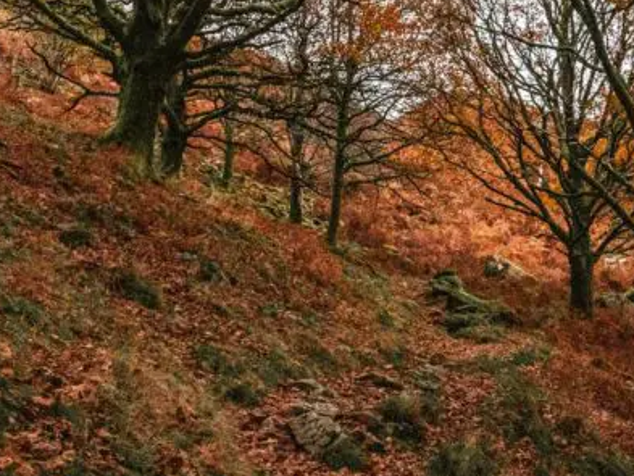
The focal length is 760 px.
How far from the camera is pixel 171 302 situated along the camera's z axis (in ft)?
33.9

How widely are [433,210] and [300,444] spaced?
20907mm

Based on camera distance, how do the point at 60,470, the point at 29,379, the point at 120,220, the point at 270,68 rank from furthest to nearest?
the point at 270,68 > the point at 120,220 > the point at 29,379 > the point at 60,470

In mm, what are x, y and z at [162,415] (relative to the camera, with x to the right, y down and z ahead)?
(-1281, 1557, 7277)

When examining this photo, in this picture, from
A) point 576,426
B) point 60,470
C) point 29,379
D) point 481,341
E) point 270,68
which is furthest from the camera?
point 270,68

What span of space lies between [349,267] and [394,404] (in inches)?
333

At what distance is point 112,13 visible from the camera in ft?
44.1

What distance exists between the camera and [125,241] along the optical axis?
11337 mm

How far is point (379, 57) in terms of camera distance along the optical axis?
18.6 metres

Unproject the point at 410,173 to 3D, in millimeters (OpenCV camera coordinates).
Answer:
(2560, -1724, 19899)

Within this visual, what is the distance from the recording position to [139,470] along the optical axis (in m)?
6.18

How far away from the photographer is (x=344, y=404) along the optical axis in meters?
9.42

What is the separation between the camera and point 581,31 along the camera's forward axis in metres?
16.5

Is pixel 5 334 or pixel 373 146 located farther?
pixel 373 146

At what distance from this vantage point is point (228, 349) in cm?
973

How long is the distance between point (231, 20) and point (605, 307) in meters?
11.9

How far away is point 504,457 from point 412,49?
1236 cm

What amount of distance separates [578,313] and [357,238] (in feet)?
24.0

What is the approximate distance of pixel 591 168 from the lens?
19017mm

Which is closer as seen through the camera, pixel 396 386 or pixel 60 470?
pixel 60 470

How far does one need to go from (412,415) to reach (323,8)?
12121 mm

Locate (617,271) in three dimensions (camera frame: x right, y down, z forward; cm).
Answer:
(1082, 125, 2574)

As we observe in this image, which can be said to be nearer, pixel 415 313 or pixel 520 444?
pixel 520 444
